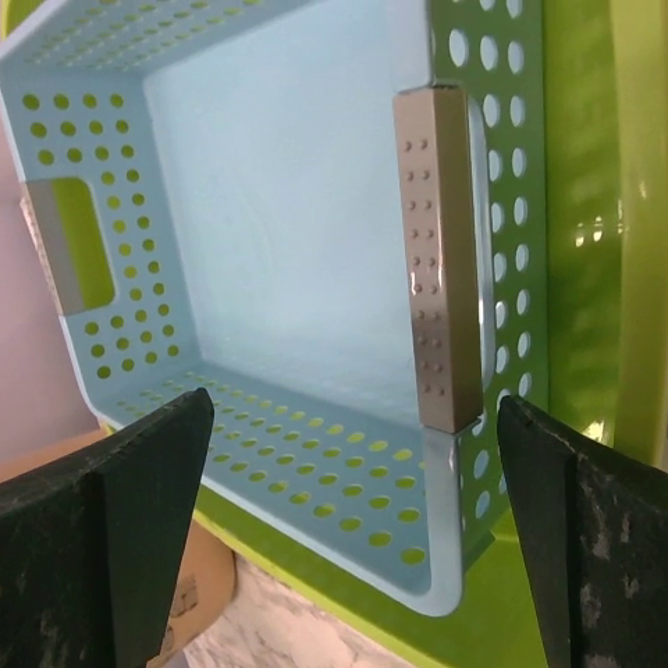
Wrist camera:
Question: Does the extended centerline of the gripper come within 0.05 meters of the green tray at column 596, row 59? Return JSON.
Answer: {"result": false}

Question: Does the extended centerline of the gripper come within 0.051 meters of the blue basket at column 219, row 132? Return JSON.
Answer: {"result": false}

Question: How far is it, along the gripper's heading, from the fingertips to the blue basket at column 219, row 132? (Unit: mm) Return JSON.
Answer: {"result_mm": 202}

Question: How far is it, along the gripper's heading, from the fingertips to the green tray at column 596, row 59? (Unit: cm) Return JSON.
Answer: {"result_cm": 7.7}

